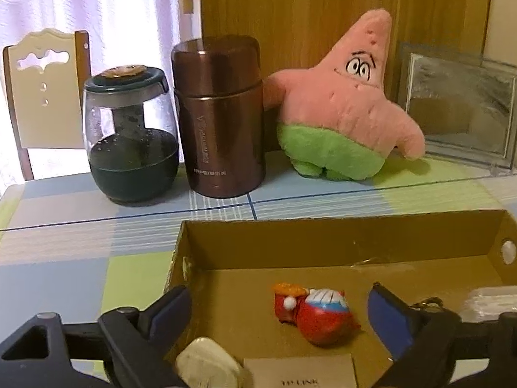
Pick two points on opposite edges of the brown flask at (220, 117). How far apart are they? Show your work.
Real span ≈ 10.3 cm
Endpoints: (179, 120), (263, 114)
Span in the image = sqrt((263 - 179)^2 + (120 - 114)^2) = 84 px
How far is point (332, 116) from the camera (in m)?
0.43
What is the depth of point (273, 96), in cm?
47.6
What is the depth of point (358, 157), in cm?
45.6
